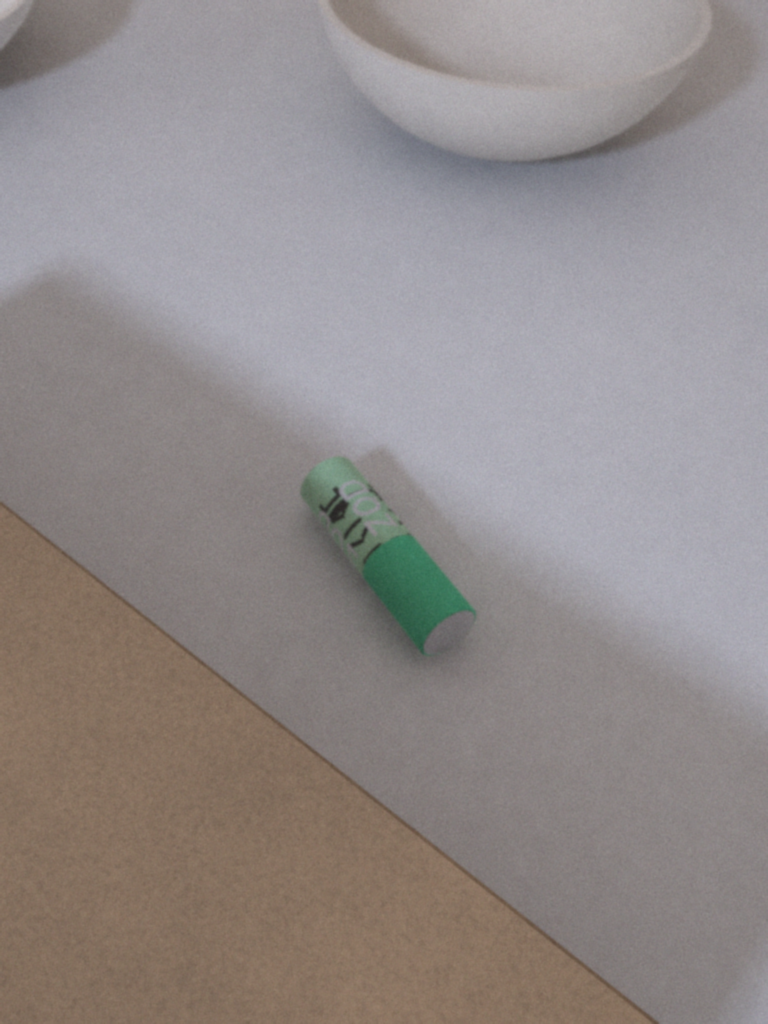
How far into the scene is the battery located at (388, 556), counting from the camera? 0.220 metres
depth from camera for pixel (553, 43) 0.382 metres
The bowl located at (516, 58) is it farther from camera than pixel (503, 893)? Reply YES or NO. YES
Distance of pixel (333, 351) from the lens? 0.282 metres
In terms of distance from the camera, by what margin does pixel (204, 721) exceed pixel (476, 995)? 0.021 metres
